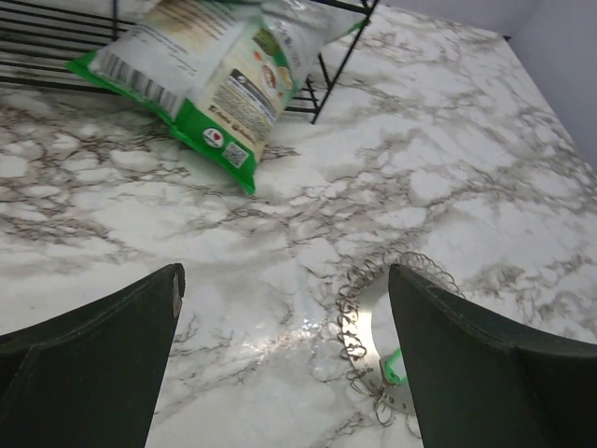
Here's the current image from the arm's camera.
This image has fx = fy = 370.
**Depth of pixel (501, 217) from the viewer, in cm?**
Approx. 47.5 cm.

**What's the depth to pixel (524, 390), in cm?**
Approx. 6.1 cm.

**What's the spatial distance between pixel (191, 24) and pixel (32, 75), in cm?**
Approx. 16.2 cm.

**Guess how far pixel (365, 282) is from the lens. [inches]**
Approx. 13.9 in.

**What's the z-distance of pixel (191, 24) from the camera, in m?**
Approx. 0.292 m.

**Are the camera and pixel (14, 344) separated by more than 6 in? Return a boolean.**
False

